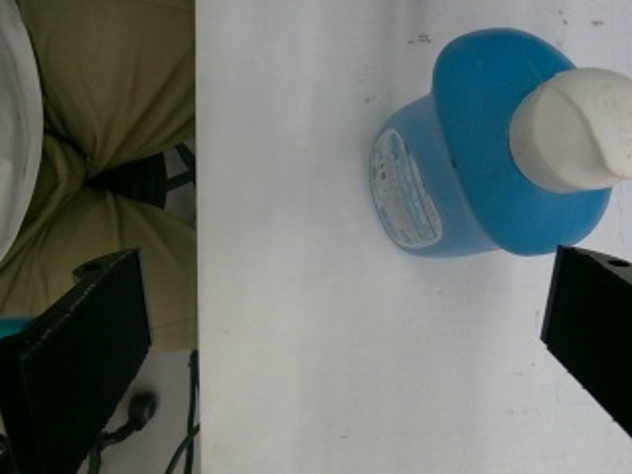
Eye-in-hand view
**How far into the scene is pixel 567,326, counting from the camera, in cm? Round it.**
9 cm

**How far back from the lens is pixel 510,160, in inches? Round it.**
5 in

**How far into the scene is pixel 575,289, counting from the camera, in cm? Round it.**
9 cm

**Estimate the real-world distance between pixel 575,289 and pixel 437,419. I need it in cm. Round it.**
24 cm

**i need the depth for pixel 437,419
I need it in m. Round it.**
0.29 m

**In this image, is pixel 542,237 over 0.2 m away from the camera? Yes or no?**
no

